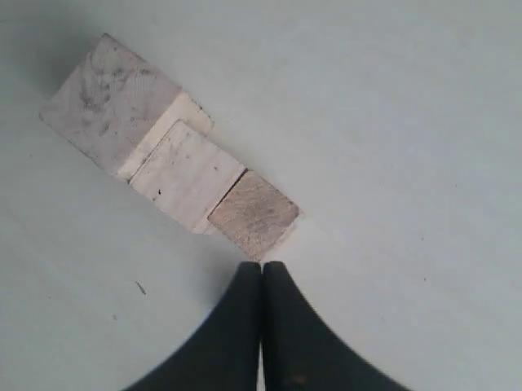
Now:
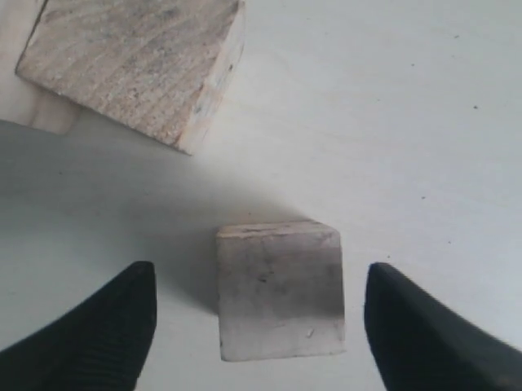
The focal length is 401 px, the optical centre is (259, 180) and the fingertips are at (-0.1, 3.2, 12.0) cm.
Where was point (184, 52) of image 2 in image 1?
[271, 227]
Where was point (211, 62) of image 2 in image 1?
[281, 234]
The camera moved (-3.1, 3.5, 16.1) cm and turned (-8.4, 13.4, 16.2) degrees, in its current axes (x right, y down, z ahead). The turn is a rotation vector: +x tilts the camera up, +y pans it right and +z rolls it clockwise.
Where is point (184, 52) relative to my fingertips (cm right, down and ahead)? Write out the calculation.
In image 1: (271, 227)
Lens distortion: small
Corrected for the turn = (271, 227) rotated by (8.4, -13.4, -16.2) degrees = (182, 177)
Disparity in y = 177 - 52 = 125 px
Pixels from centre = 177 - 180 = -3 px
Depth = (focal length × move down - pixels from centre × move ahead) / disparity = (401 × 3.5 - (-3) × 16.1) / 125 = (1403.5 - (-48.3)) / 125 = 1451.8 / 125 = 11.6 cm
Right of the camera = (x - centre x) × depth / focal length = (184 - 259) × 11.6 / 401 = -2.2 cm
Down from the camera = (y - centre y) × depth / focal length = (52 - 180) × 11.6 / 401 = -3.7 cm
From the fingertips = (right, down, depth) - fingertips = (-2.2, -3.7, 11.6) - (-0.1, 3.2, 12.0) = (-2.1, -6.9, -0.4) cm
Between the fingers? no
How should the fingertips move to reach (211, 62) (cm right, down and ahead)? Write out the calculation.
In image 1: (281, 234)
Lens distortion: small
Corrected for the turn = (281, 234) rotated by (8.4, -13.4, -16.2) degrees = (194, 181)
Disparity in y = 181 - 62 = 119 px
Pixels from centre = 181 - 180 = 1 px
Depth = (focal length × move down - pixels from centre × move ahead) / disparity = (401 × 3.5 - 1 × 16.1) / 119 = (1403.5 - 16.1) / 119 = 1387.4 / 119 = 11.7 cm
Right of the camera = (x - centre x) × depth / focal length = (211 - 259) × 11.7 / 401 = -1.4 cm
Down from the camera = (y - centre y) × depth / focal length = (62 - 180) × 11.7 / 401 = -3.4 cm
From the fingertips = (right, down, depth) - fingertips = (-1.4, -3.4, 11.7) - (-0.1, 3.2, 12.0) = (-1.3, -6.6, -0.3) cm
Between the fingers? no
